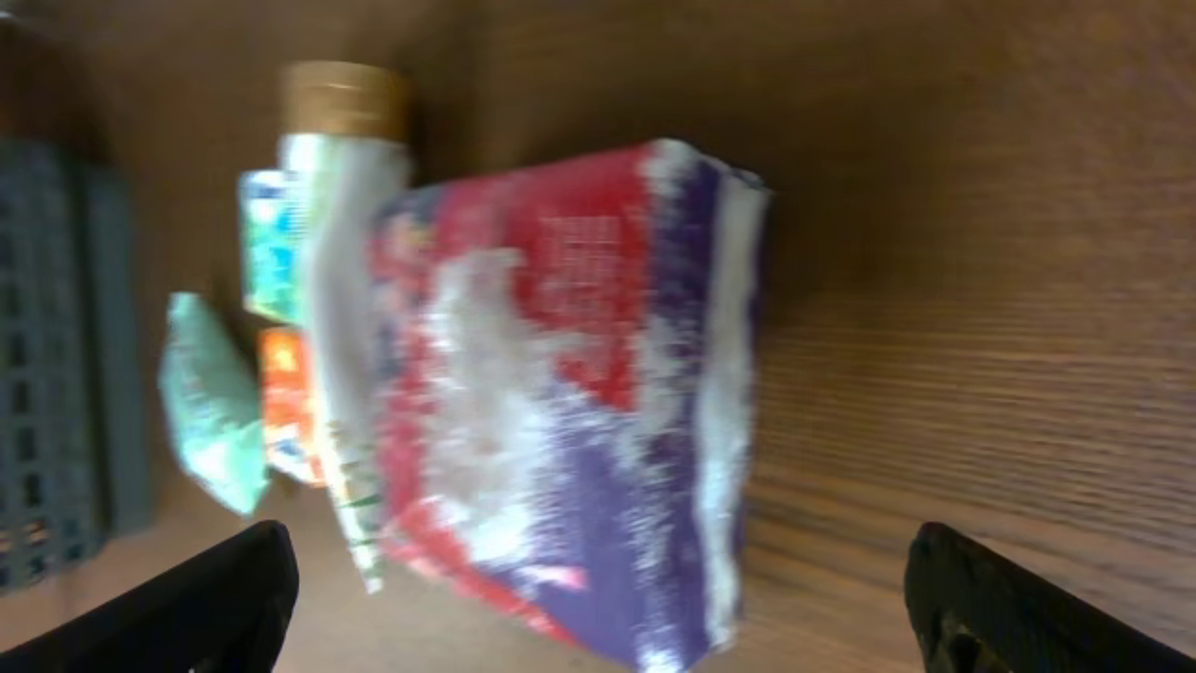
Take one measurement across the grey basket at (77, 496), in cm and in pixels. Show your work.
Actual size ~ 32.2 cm
Edges: (75, 163), (75, 563)
Size in the image = 563 - 163 = 400 px
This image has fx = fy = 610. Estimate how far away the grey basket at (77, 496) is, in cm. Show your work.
Distance = focal length * actual size / size in the image = 610 * 32.2 / 400 = 49.1 cm
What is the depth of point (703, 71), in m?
0.183
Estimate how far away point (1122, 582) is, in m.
0.131
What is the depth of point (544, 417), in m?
0.150
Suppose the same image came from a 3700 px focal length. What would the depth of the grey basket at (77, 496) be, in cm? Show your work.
Distance = focal length * actual size / size in the image = 3700 * 32.2 / 400 = 297.9 cm
